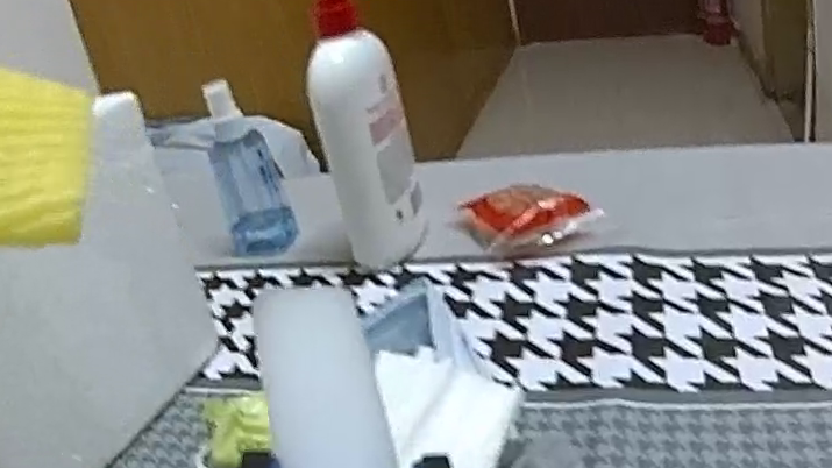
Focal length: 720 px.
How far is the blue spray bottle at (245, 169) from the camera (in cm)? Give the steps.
Actual size ≈ 13.0 cm
Edge pixels: (219, 81), (270, 254)
Size in the image = √((270 − 219)² + (254 − 81)²) = 180 px
Depth = focal length × actual size ÷ size in the image = 720 × 13.0 ÷ 180 = 52.0 cm
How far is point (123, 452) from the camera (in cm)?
35.8
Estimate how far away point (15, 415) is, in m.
0.30
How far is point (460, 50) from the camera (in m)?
2.70
